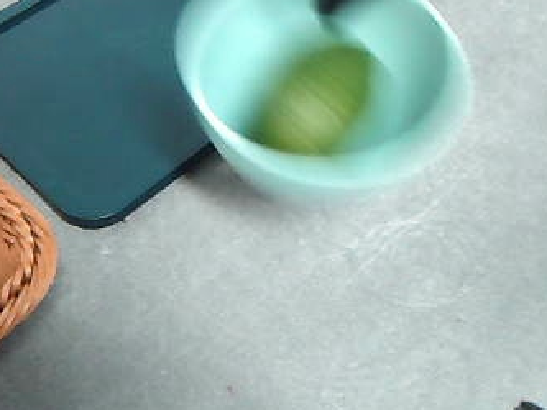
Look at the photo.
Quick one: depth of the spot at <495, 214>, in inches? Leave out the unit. 16.4
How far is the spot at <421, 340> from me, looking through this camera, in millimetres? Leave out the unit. 371
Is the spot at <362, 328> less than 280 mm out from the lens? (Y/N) N
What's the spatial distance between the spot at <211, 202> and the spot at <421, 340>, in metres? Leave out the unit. 0.133
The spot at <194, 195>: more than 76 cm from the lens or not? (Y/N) N
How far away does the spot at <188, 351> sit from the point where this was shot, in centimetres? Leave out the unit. 35.9
